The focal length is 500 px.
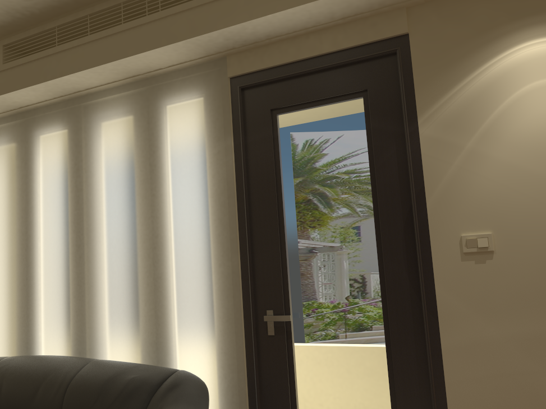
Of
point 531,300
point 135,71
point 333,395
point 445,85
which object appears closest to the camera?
point 531,300

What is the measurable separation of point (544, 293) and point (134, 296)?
2.18m

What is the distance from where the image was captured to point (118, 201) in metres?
3.12

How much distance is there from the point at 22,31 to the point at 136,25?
38.1 inches

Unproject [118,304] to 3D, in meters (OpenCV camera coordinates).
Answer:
(-0.95, 0.62, 3.05)

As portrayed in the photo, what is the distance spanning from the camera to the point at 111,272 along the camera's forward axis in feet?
10.2

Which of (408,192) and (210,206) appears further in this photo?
(210,206)

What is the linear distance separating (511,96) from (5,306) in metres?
3.41

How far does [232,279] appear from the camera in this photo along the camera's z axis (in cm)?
273

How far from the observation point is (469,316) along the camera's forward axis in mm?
2222

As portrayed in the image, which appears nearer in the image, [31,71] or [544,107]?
[544,107]

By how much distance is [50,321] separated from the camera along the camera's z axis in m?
3.29

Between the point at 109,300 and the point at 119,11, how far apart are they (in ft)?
5.68

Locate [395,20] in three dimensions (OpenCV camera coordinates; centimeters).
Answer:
(60, -91, 245)

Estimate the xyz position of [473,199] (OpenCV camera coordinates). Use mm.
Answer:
(905, -22, 2251)

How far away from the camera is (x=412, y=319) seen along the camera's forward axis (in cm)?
235

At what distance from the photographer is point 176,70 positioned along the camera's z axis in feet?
9.84

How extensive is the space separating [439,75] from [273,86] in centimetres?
88

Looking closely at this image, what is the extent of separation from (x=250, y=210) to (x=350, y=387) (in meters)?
1.05

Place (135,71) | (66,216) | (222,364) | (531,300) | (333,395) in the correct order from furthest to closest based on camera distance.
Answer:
(66,216), (135,71), (222,364), (333,395), (531,300)

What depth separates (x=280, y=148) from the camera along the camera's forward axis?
2744 millimetres

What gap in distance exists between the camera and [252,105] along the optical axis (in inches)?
110
